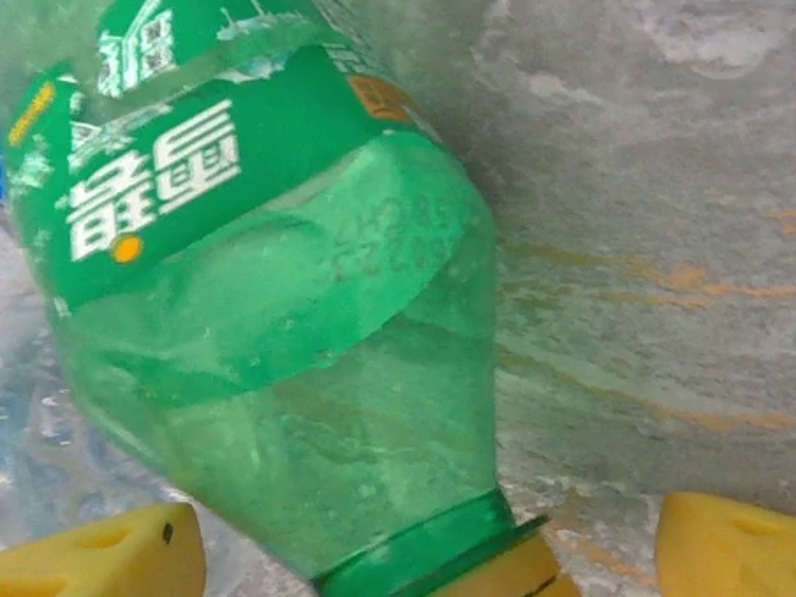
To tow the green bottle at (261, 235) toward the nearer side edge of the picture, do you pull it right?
No.

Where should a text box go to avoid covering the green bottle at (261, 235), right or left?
Right.

